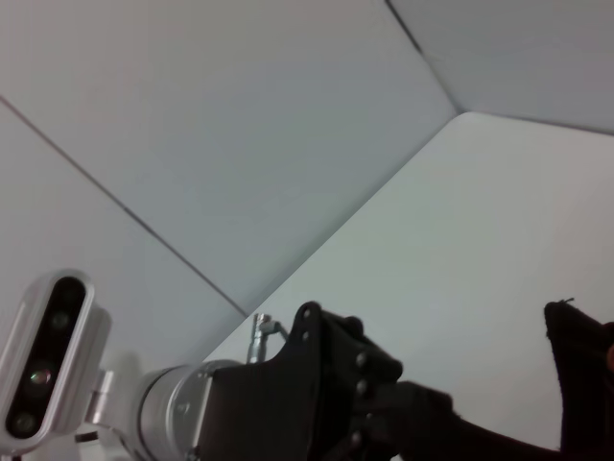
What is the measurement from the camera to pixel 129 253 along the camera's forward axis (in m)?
0.693

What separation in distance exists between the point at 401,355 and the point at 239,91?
35.5cm

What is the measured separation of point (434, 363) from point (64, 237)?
1.409 feet

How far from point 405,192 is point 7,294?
0.479 m

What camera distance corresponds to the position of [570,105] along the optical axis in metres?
0.585

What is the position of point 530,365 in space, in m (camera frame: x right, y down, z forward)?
(0.164, 0.101, 0.445)

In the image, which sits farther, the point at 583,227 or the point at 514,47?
the point at 514,47

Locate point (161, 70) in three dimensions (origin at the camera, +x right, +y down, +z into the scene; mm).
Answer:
(-167, -177, 643)

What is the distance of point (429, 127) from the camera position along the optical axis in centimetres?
78.8

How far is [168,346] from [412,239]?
0.341m

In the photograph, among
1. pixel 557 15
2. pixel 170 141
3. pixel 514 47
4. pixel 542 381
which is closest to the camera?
pixel 542 381

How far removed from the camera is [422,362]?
515 mm

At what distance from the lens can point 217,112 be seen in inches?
26.74

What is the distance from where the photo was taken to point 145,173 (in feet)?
2.201

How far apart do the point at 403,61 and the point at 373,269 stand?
0.911 feet

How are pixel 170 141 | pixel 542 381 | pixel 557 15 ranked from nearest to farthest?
pixel 542 381, pixel 557 15, pixel 170 141

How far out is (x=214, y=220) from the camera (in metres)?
0.719

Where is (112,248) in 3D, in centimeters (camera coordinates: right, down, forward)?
(-23.5, 1.9, 68.5)

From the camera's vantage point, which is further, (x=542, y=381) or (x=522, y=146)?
(x=522, y=146)

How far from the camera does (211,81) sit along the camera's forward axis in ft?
2.184

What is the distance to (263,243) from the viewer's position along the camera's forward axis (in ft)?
2.468

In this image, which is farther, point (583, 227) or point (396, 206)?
point (396, 206)

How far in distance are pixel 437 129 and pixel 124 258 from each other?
1.449 ft
